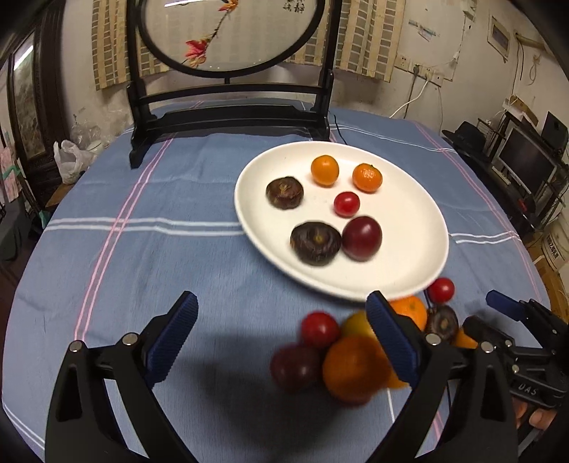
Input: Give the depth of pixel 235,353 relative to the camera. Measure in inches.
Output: 6.0 in
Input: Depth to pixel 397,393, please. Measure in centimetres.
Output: 12.9 cm
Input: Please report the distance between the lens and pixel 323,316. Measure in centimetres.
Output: 15.5 cm
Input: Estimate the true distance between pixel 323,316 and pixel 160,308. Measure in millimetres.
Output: 140 mm
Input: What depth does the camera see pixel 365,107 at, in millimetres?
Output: 954 mm
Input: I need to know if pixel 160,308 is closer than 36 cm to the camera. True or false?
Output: true
